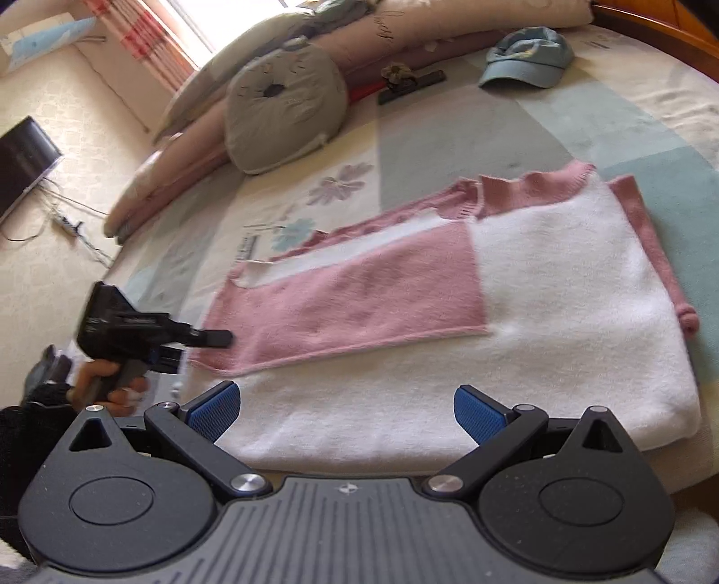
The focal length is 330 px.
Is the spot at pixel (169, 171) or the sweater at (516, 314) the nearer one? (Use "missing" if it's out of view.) I'd say the sweater at (516, 314).
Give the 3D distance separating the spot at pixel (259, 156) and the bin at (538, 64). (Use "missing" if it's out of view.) missing
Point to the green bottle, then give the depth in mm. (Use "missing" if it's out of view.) missing
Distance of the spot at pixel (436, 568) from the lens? I'd estimate 37 mm.
